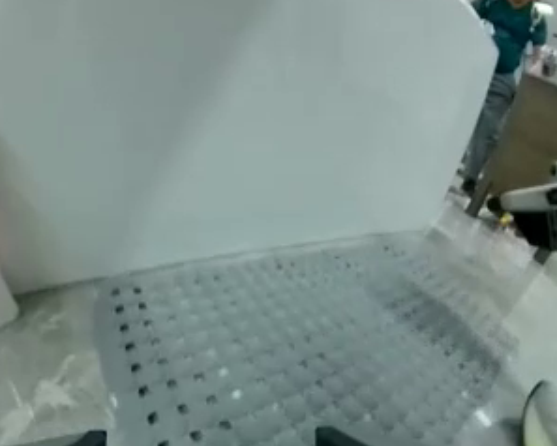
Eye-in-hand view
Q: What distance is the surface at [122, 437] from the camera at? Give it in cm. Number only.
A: 16.3
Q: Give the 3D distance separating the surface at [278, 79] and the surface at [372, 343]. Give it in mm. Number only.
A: 359
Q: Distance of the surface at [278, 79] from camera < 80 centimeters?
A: yes
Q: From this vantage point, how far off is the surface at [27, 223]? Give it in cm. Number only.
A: 23.3
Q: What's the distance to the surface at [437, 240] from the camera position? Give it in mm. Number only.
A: 850
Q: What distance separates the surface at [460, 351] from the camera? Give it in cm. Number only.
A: 40.4
